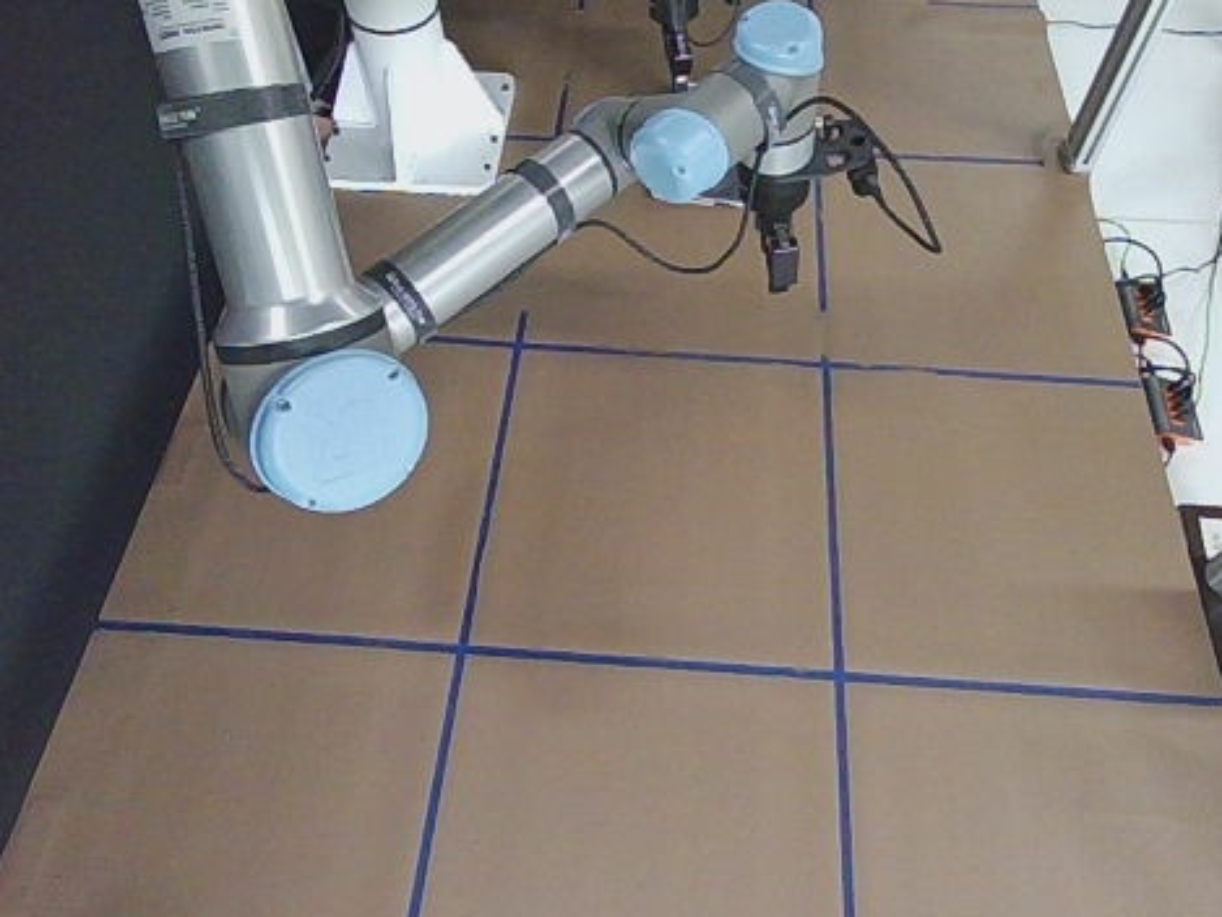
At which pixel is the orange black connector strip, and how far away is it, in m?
(1171, 402), 1.284 m
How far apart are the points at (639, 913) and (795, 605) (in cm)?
34.2
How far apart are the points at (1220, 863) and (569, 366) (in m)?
0.863
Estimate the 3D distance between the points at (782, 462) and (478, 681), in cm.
43.0
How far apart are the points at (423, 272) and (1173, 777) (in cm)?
86.8
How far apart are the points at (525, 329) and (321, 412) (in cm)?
65.4
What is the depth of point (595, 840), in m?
0.917
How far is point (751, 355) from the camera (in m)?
1.249
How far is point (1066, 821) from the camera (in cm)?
92.5
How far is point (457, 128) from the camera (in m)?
1.438
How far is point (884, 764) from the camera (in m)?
0.956
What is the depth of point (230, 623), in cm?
104.2
